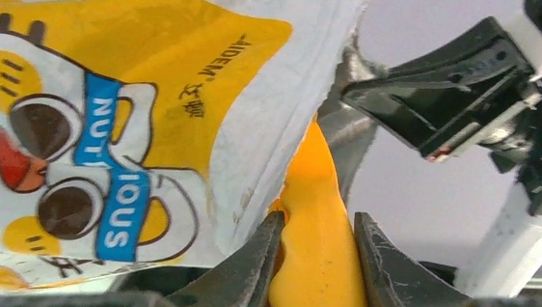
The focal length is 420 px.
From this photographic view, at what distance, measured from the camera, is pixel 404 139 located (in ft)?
1.05

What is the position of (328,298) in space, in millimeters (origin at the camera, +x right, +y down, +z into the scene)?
(13, 32, 88)

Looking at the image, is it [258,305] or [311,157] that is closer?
[258,305]

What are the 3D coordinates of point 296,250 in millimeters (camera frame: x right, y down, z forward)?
(7, 25, 106)

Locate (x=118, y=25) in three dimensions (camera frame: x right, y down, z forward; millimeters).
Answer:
(-61, -52, 180)

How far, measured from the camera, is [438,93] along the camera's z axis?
11.40 inches

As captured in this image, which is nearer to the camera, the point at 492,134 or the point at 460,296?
the point at 460,296

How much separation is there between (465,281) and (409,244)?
1.224 ft

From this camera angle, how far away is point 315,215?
0.12m

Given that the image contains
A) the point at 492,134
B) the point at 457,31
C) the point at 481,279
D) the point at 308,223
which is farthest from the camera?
the point at 457,31

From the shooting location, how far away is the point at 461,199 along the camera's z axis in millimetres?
769

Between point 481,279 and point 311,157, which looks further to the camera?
point 481,279

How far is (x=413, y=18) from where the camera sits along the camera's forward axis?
2.139 ft

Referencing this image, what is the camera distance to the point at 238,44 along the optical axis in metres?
0.18

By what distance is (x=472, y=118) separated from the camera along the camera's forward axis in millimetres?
289

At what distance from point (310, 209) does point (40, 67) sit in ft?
0.42

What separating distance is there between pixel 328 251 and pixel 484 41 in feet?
0.81

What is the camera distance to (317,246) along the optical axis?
0.11m

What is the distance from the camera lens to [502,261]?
0.42 metres

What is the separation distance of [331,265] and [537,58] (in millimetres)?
262

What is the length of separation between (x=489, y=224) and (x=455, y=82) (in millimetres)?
625

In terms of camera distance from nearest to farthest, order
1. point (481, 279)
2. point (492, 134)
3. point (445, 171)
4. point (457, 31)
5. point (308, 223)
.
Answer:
1. point (308, 223)
2. point (492, 134)
3. point (481, 279)
4. point (457, 31)
5. point (445, 171)

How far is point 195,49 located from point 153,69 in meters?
0.02
